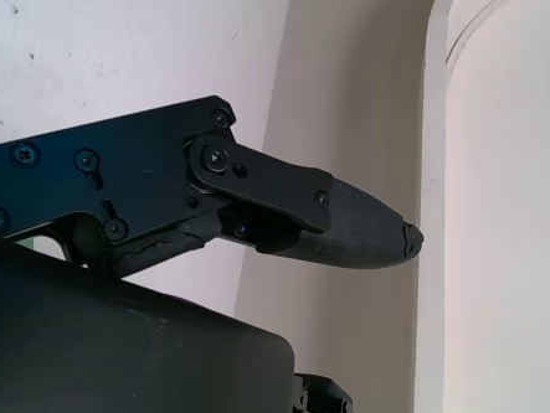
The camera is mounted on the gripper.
Seen from the camera, the surface at <263, 120> lies at a depth of 84.7 centimeters.
Checking the surface at <191, 278> against the surface at <104, 10>, the one with less depth is the surface at <104, 10>.
The picture puts the surface at <503, 140> at a depth of 96.8 centimeters.
From the look of it, the surface at <452, 103> is 102.8 centimeters from the camera.
The distance between the camera and the surface at <472, 133> comes out to 98.8 centimeters.
The picture puts the surface at <337, 9> at a depth of 105.2 centimeters.
A string stretched from the surface at <472, 133> to the surface at <263, 120> would measure 43.4 centimeters.
